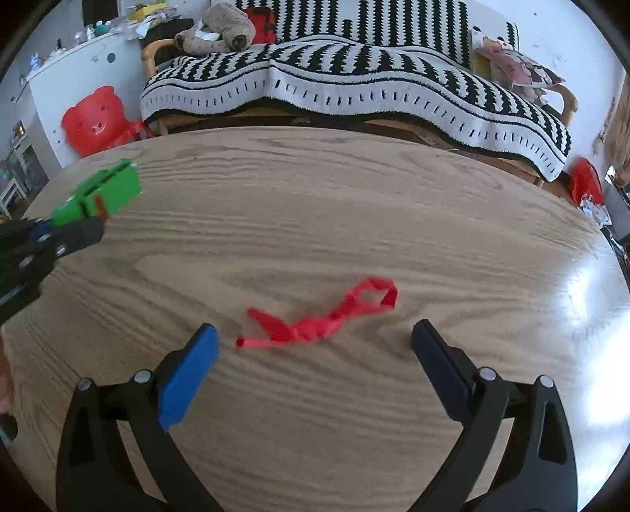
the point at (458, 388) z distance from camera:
0.063 meters
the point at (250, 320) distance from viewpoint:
0.122 meters
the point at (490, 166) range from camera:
0.218 meters
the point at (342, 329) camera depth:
0.119 meters
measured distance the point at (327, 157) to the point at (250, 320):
0.156 meters
